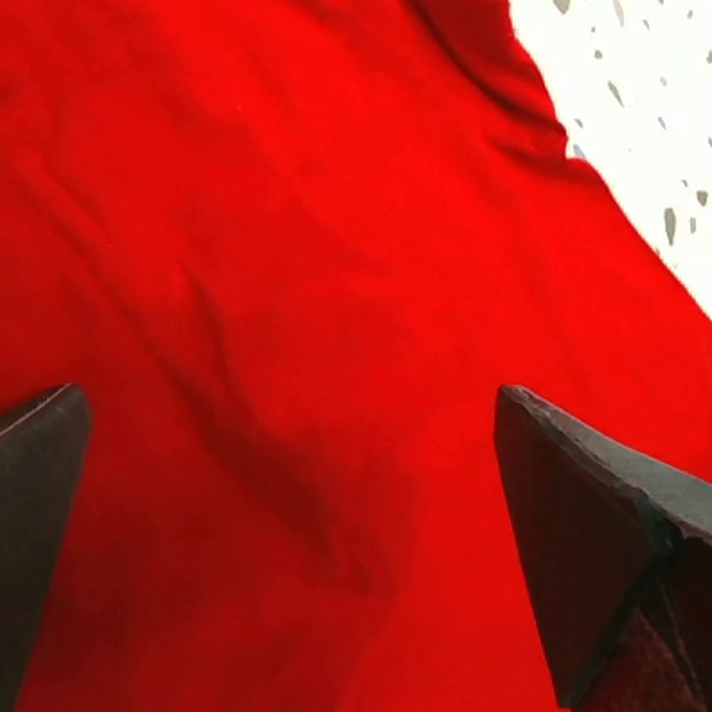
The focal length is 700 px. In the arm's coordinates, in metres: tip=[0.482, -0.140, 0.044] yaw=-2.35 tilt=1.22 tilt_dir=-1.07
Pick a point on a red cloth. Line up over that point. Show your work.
Red cloth: at (177, 132)
Spot straight below the gripper: (216, 411)
Error right in the picture ≈ -0.014 m
Error up in the picture ≈ 0.070 m
Picture right, in the arm's axes = (cos(yaw), sin(yaw)) = (cos(-2.35), sin(-2.35)) = (-0.703, -0.711)
Picture up, in the arm's axes = (-sin(yaw), cos(yaw)) = (0.711, -0.703)
Move = error right × picture right + error up × picture up = -0.014 × (-0.703, -0.711) + 0.070 × (0.711, -0.703) = (0.060, -0.039) m
Target = tip + move = (0.482, -0.140) + (0.060, -0.039) = (0.542, -0.179) m
Distance to move = √(0.060² + (-0.039)²) = 0.072 m
Already lined up (within 0.02 m)? 0.072 ≥ 0.02, so no
